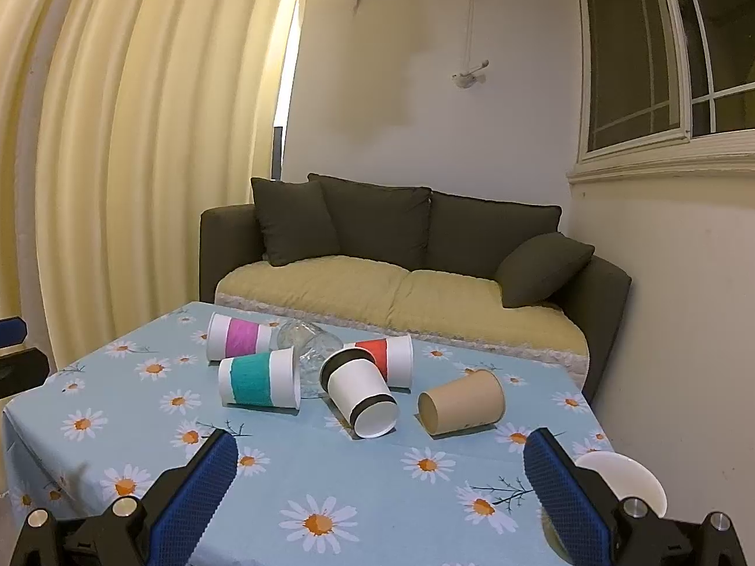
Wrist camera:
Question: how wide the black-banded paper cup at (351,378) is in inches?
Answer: 2.4

